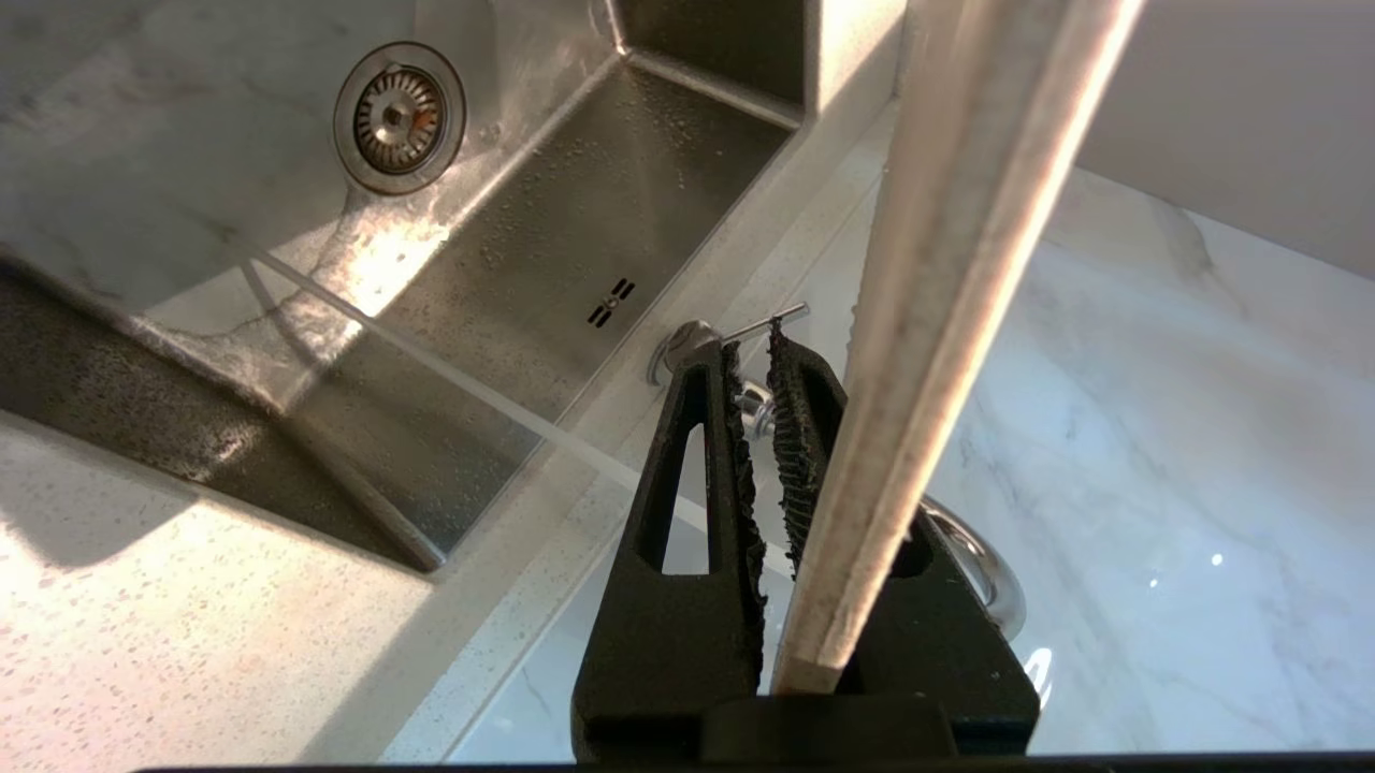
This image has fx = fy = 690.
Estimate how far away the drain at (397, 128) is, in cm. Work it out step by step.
Actual span ≈ 11.5 cm
Endpoints: (387, 193), (412, 43)
Apparent span = √((412 − 387)² + (193 − 43)²) = 152 px
Depth = focal length × actual span / apparent span = 690 × 11.5 / 152 = 52.2 cm
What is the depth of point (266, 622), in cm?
36.1
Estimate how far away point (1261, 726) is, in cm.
47.6
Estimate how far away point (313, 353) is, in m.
0.563
